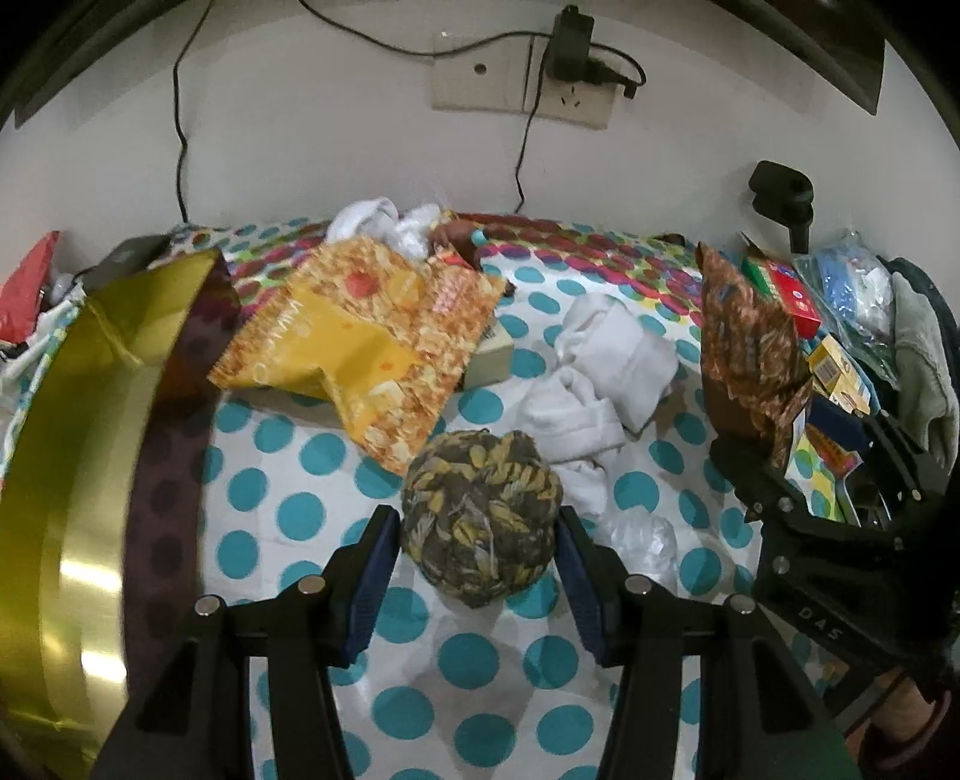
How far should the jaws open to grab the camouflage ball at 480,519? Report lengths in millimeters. 45
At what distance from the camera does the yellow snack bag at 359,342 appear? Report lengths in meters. 0.169
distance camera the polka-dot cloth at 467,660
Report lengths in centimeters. 12.4
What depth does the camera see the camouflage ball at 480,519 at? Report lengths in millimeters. 93
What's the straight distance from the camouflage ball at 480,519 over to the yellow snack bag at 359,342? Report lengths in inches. 4.4
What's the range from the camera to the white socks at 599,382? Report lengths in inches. 7.0
